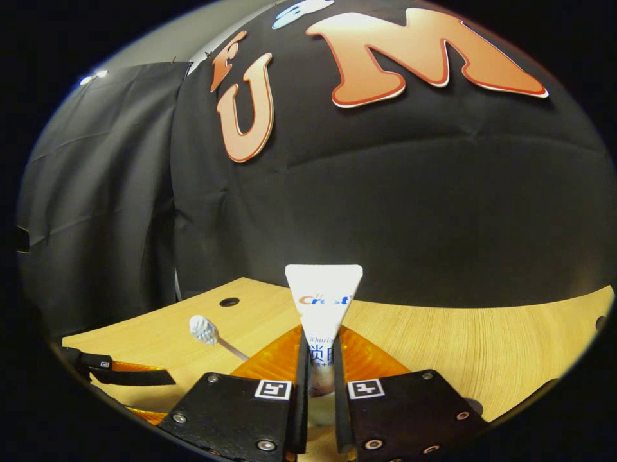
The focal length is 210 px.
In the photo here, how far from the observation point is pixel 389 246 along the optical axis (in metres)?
0.28

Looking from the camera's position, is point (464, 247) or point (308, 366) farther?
point (464, 247)

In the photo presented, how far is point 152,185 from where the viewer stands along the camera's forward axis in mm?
580

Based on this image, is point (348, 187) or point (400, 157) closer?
point (400, 157)

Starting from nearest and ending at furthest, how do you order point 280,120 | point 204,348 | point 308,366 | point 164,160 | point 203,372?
point 308,366 → point 203,372 → point 204,348 → point 280,120 → point 164,160

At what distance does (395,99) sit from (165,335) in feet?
1.96

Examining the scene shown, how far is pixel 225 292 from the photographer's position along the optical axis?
50.0 cm

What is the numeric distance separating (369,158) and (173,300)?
877 mm

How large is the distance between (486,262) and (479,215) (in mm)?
72

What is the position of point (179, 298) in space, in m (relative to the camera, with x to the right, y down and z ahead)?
(-0.538, 0.309, 0.692)

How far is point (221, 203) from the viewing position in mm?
591

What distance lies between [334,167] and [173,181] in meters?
0.66

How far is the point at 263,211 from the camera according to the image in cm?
44.8

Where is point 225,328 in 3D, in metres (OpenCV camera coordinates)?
(-0.155, 0.201, 0.318)

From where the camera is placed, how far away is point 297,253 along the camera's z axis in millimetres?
413

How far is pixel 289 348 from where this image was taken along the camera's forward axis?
0.334 feet

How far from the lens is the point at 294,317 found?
339mm

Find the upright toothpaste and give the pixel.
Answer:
[322, 301]
